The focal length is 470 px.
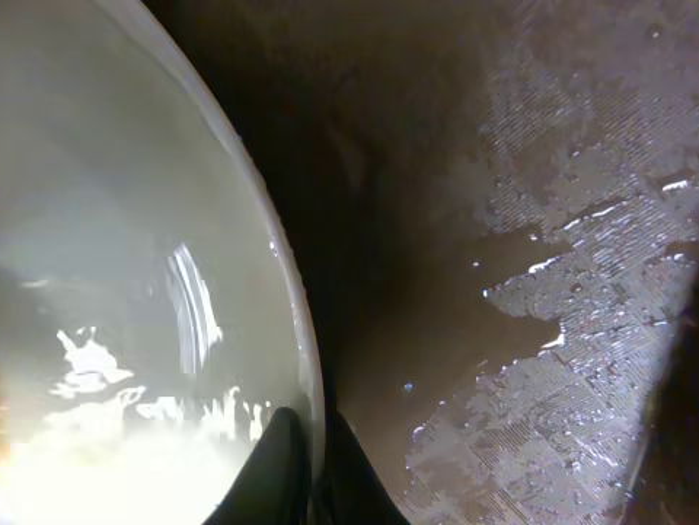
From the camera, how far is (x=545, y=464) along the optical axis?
0.094 m

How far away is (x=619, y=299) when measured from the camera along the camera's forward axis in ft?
0.265

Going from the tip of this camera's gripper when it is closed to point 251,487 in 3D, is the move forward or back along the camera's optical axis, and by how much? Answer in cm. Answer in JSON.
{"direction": "back", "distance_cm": 3.2}

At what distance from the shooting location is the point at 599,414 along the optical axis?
8.8 cm

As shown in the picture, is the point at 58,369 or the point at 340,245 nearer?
the point at 340,245

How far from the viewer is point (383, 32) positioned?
7.4cm

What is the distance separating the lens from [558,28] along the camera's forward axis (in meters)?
0.070

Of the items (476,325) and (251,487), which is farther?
(476,325)

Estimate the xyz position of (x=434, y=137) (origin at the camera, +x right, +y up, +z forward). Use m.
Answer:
(0.014, 0.020, 0.078)

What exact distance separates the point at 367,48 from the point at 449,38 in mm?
12

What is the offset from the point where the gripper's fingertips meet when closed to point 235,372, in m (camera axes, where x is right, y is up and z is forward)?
(-0.016, 0.011, 0.007)

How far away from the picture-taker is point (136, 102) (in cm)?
8.5

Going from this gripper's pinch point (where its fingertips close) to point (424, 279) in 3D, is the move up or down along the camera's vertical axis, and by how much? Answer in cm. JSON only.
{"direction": "up", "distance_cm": 3.2}

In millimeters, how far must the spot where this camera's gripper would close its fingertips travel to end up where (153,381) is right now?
40

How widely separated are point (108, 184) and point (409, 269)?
62 mm

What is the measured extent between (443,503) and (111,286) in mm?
86

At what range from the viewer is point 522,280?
0.083m

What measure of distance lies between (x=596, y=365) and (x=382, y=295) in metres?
0.039

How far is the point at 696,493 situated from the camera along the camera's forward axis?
0.295 ft

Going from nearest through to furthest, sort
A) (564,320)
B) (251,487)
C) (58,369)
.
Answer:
(251,487)
(564,320)
(58,369)

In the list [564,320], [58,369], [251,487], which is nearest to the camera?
[251,487]

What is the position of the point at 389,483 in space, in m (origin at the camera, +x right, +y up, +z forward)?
(0.008, -0.048, 0.103)

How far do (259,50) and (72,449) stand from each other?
109 mm

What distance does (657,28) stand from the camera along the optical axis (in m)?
0.068

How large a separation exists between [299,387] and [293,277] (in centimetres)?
2.3

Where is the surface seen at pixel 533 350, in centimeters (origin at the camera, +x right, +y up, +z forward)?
(3.2, -1.6, 8.7)

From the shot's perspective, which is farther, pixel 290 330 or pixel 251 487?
pixel 290 330
